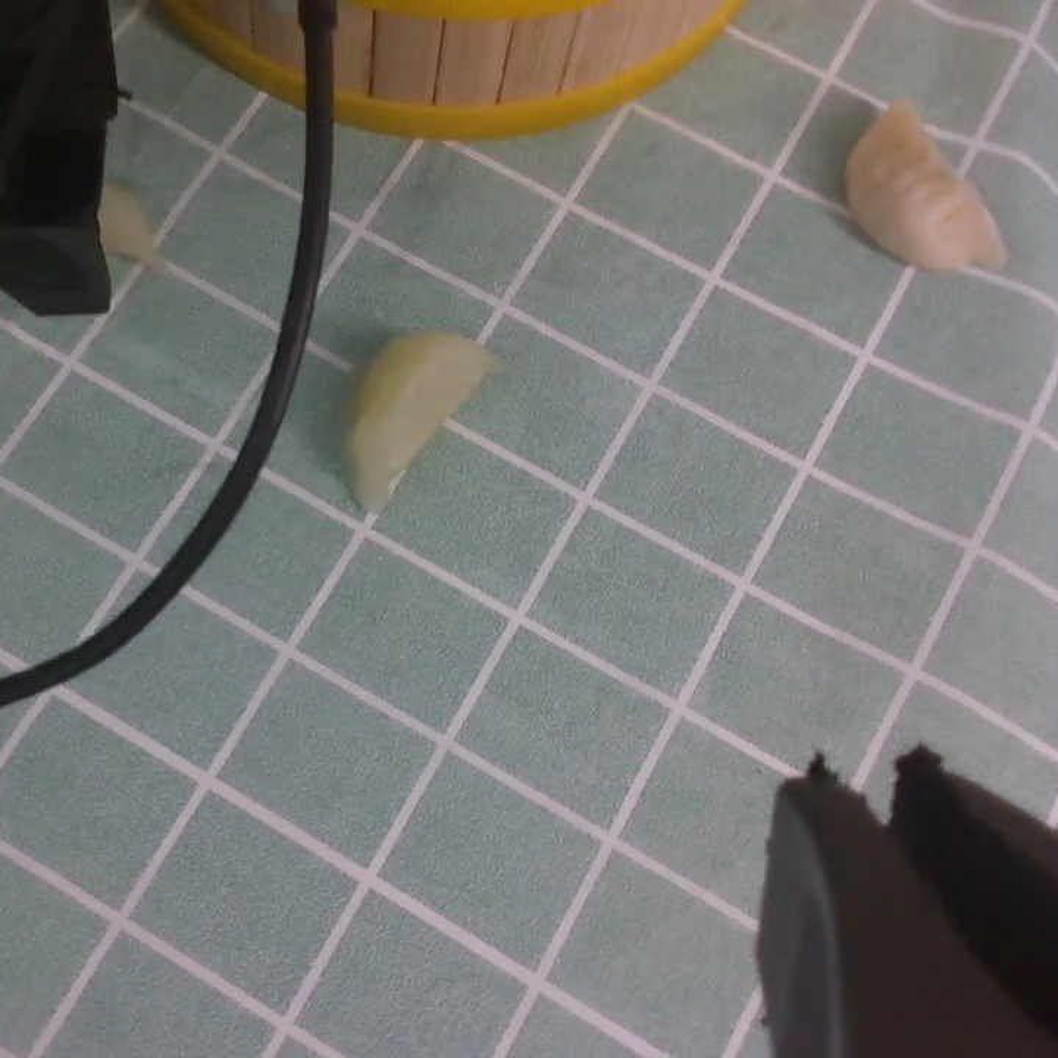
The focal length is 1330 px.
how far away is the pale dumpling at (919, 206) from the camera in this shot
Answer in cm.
37.9

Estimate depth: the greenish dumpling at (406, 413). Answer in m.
0.357

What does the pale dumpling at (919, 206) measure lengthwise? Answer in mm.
48

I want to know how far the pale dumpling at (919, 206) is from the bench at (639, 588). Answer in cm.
13.6

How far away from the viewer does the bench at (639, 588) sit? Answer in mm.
362

